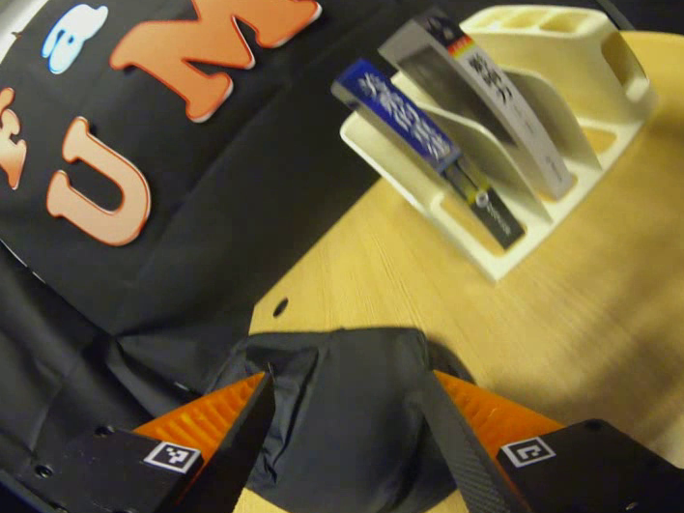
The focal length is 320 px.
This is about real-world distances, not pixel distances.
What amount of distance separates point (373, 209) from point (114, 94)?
65.8 cm

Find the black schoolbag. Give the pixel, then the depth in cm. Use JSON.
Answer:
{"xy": [343, 450], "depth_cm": 25.6}

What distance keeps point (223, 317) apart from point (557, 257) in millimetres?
888

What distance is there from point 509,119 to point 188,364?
3.902 ft

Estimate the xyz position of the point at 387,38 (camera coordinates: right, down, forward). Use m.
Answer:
(0.100, -0.520, 0.490)

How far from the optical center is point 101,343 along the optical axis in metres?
0.804

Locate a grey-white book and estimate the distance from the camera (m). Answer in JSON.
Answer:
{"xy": [495, 101], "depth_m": 0.216}

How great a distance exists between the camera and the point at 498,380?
0.762ft

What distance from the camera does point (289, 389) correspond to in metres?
0.353

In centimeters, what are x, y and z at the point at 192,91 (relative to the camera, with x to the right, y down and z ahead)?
(-29.9, -37.4, 48.2)

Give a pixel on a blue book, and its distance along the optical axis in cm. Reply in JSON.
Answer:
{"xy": [408, 121], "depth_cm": 22.8}

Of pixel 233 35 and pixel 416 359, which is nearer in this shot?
pixel 416 359

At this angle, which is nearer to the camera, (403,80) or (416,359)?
(416,359)

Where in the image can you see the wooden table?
[640, 280]

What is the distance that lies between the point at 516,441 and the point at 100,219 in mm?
905

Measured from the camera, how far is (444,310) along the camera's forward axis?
33.6cm

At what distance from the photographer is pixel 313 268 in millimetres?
699

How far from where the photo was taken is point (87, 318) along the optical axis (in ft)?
2.620

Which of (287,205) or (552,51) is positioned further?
(287,205)

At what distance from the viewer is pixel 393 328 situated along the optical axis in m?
0.324

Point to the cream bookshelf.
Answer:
[591, 87]

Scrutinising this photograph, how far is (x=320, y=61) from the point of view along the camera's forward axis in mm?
503
